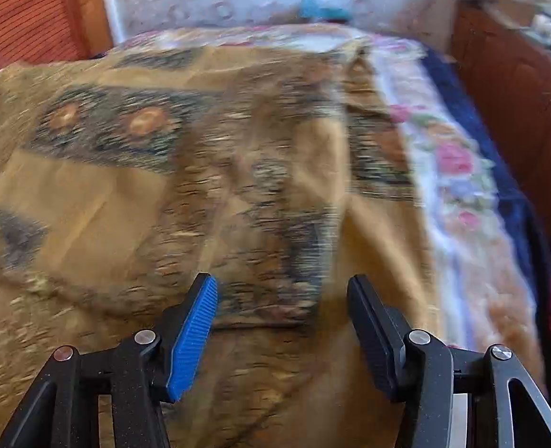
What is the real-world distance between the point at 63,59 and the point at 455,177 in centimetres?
145.0

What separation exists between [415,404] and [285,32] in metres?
1.32

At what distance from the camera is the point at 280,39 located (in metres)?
1.01

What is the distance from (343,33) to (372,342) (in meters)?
1.29

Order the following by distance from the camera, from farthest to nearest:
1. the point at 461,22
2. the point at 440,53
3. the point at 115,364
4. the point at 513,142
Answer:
the point at 440,53 → the point at 461,22 → the point at 513,142 → the point at 115,364

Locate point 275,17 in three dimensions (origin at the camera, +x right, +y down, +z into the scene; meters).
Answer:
(-0.008, -1.337, 1.575)

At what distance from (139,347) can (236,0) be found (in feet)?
6.78

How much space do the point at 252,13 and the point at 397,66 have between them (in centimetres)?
121.8

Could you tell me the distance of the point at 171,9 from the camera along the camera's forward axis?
1555 mm

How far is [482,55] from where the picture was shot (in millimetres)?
1076

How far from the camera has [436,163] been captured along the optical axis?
0.55 meters

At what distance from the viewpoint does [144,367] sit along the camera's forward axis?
66 millimetres

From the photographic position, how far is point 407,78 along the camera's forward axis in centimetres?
82.7

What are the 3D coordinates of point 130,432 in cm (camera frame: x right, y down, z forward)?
(-3.1, 4.5, 4.5)

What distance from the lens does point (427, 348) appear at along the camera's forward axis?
0.227ft

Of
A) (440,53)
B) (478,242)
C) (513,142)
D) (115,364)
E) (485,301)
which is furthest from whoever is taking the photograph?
(440,53)

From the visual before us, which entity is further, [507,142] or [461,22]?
[461,22]

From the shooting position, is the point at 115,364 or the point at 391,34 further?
the point at 391,34

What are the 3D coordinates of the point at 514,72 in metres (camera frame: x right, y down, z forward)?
(1.063, -0.655, 0.843)

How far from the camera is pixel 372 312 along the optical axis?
91mm

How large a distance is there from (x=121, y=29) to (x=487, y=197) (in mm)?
2486

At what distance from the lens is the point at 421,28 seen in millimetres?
1402

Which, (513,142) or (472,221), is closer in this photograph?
(472,221)
